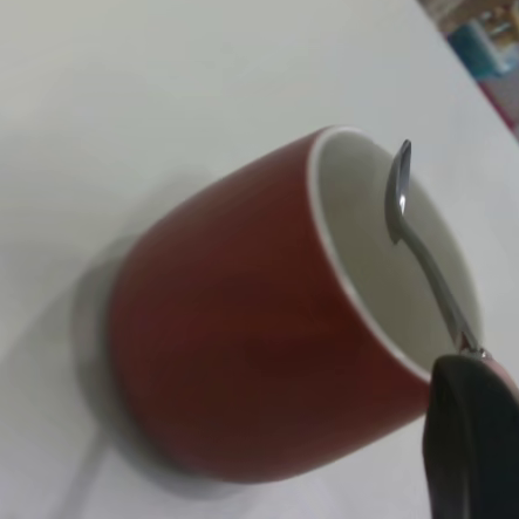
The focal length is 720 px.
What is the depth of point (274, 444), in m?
0.200
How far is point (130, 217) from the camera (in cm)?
26.1
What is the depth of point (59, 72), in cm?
27.0
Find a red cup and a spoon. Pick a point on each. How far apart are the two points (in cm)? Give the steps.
Red cup: pixel (278, 336), depth ≈ 17.6 cm
Spoon: pixel (395, 199), depth ≈ 22.4 cm
Gap in the image plane ≈ 5.4 cm
Depth gap = 22.4 - 17.6 = 4.8 cm
Straight-line distance = √(gap in the image plane² + depth gap²) = √(5.4² + 4.8²) = 7.2 cm
